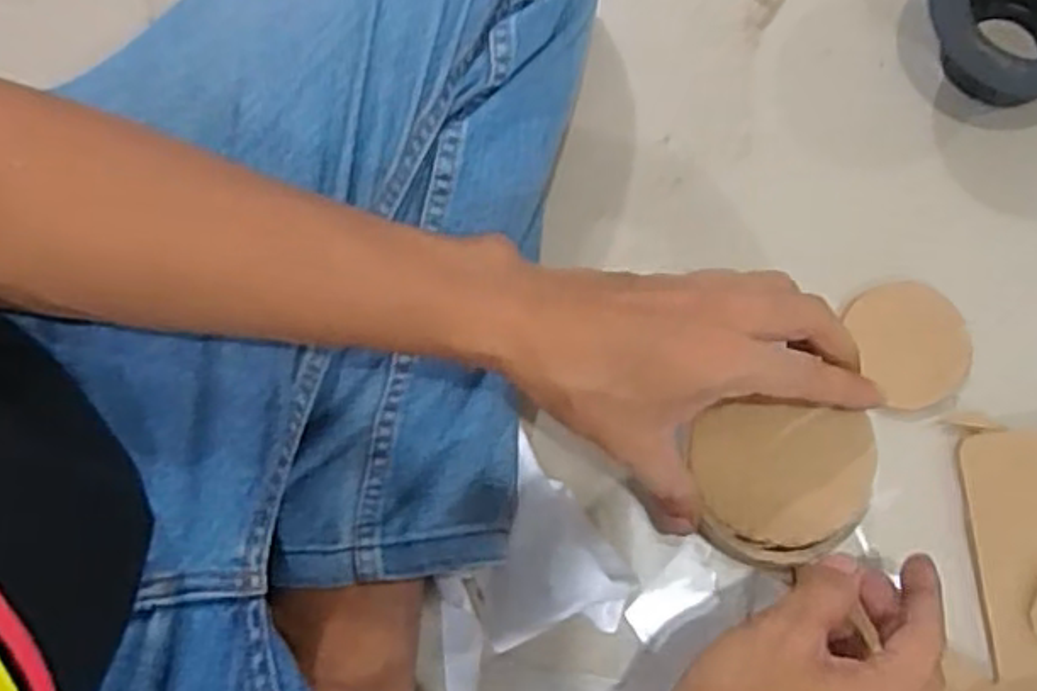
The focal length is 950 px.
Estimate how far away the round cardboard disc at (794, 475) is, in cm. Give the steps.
Opposite edges: (689, 470), (877, 470)
True size ≈ 8.6 cm
Size in the image = 877 - 689 = 188 px
Depth = focal length × true size / size in the image = 950 × 8.6 / 188 = 43.5 cm
